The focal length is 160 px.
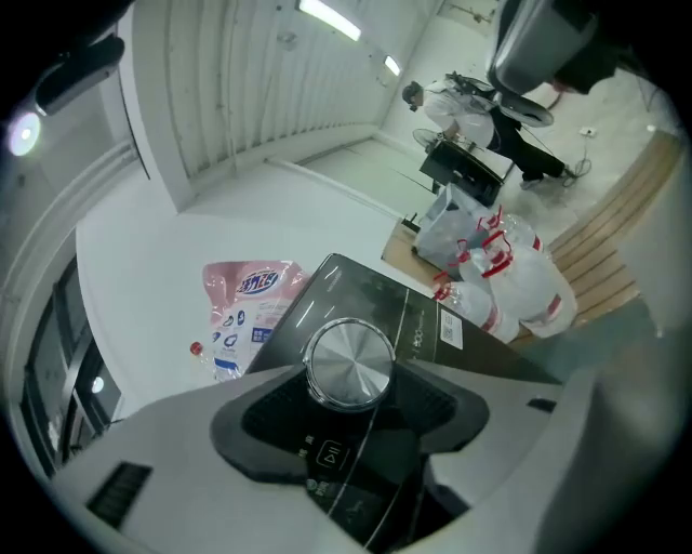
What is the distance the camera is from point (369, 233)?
134.3cm

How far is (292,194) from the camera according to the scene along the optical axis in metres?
1.356

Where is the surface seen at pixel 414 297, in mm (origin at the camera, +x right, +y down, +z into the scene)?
(71, 19, 166)

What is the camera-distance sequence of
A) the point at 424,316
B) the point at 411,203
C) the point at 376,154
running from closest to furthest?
the point at 424,316 < the point at 411,203 < the point at 376,154

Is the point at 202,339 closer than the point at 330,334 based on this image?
No

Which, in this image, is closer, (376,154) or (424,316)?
(424,316)

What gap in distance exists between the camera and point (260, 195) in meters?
1.249

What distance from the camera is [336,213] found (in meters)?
1.361

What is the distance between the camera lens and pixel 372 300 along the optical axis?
0.150 meters

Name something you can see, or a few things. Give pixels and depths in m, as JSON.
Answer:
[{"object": "dial", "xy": [348, 363], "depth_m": 0.089}]

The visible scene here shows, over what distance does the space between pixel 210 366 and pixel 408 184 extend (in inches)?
129.18

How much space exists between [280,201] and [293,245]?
509mm

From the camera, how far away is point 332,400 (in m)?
0.078

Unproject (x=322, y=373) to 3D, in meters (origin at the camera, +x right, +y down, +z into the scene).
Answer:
(-0.014, 0.053, 0.084)

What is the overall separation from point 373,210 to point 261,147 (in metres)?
1.595

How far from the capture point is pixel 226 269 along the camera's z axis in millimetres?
235

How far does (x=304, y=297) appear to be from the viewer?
0.440ft

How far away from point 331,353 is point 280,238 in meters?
1.140
